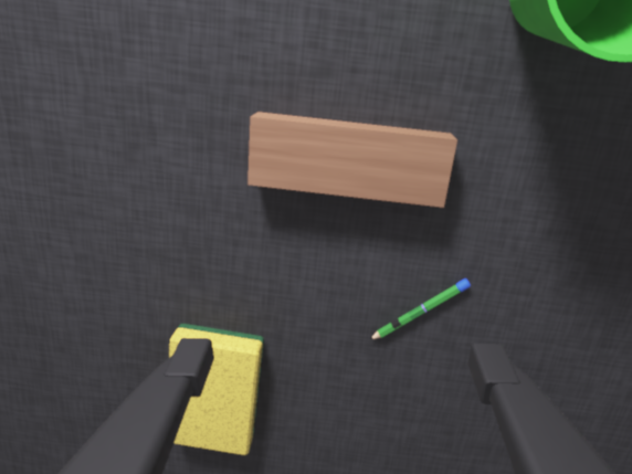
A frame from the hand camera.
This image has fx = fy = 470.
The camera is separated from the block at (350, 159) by 31 centimeters.
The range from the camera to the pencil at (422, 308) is 37 centimeters.
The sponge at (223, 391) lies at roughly 40 centimeters from the camera.
